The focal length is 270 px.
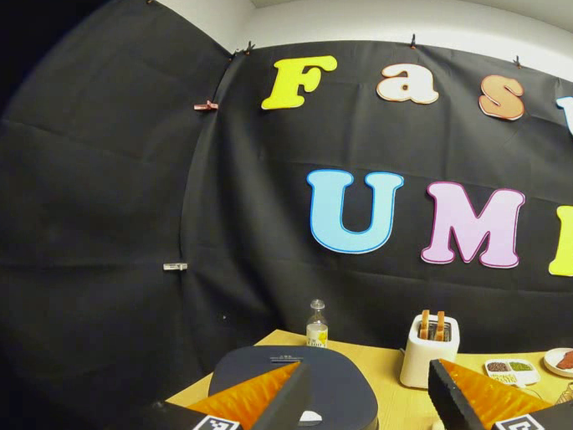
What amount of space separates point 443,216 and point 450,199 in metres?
0.069

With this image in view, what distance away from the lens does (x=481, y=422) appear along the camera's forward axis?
4.7cm

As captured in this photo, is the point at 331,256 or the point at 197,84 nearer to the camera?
the point at 331,256

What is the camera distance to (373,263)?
832 millimetres

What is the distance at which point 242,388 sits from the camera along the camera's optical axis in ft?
0.353

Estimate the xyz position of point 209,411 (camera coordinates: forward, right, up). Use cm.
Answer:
(8.3, -4.3, -9.1)

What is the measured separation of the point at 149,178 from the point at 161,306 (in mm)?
539

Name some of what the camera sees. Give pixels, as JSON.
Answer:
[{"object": "dark rice cooker", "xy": [329, 391]}]

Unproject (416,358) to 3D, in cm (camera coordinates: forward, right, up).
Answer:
(47.4, 27.5, -37.6)

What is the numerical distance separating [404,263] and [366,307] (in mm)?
214

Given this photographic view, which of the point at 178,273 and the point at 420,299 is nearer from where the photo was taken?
the point at 420,299

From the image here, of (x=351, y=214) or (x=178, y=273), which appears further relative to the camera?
(x=178, y=273)

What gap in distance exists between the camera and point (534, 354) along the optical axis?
0.467 metres

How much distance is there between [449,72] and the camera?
77.6cm

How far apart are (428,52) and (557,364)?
1.430 metres

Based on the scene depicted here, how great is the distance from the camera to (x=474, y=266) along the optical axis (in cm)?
68.8

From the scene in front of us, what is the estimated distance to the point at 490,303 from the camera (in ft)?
2.116

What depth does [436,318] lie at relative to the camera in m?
0.581
